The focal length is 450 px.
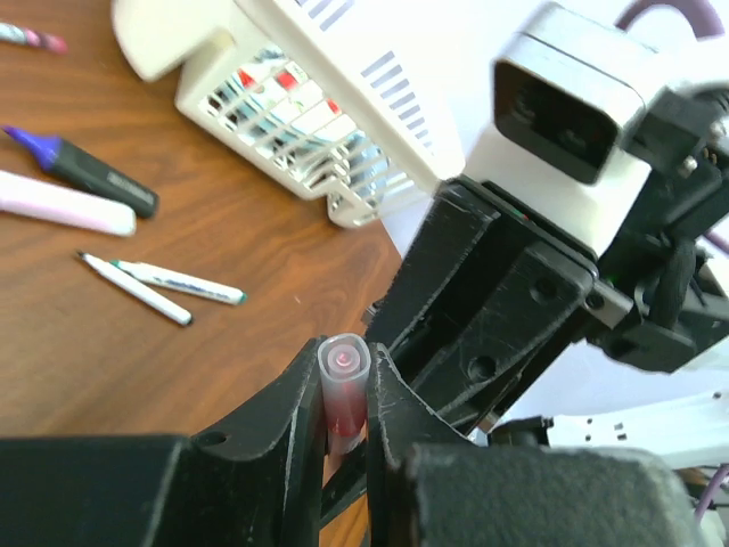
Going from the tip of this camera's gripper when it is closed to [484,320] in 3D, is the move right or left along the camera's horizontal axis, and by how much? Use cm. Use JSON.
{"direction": "right", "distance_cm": 4.7}

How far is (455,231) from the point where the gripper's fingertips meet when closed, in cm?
5.5

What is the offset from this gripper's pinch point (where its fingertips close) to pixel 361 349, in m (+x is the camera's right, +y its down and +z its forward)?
(0.005, -0.005, -0.028)

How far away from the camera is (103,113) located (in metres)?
0.342

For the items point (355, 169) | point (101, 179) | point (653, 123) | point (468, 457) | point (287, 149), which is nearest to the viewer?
point (468, 457)

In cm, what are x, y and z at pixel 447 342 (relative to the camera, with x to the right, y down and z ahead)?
(2.9, 2.5, 17.0)

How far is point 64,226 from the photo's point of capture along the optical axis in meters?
0.285

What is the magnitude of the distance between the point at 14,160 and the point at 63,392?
14.9 cm

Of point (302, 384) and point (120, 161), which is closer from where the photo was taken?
point (302, 384)

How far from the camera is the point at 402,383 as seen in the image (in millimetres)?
103

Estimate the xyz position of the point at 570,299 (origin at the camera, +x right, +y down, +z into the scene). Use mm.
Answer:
(62, 7, 139)

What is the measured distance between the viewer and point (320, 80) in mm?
360

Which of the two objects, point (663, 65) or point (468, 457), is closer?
point (468, 457)

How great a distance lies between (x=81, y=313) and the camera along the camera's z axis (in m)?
0.274

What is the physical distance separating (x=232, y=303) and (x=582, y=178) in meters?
0.303

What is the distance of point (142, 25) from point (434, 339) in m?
0.351

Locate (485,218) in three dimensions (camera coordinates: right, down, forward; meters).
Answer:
(0.039, -0.020, 0.151)

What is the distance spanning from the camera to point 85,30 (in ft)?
1.172

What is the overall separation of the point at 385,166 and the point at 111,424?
362mm

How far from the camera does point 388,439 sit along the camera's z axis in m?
0.071

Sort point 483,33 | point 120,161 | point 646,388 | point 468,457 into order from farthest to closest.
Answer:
1. point 646,388
2. point 483,33
3. point 120,161
4. point 468,457

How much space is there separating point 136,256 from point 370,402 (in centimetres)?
28.8

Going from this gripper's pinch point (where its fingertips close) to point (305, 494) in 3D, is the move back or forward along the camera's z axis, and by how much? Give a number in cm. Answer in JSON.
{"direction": "back", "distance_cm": 6.3}

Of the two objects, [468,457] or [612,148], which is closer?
[468,457]

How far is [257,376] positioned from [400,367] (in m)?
0.232

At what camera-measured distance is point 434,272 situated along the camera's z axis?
6.26 inches

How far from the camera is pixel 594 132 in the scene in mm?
124
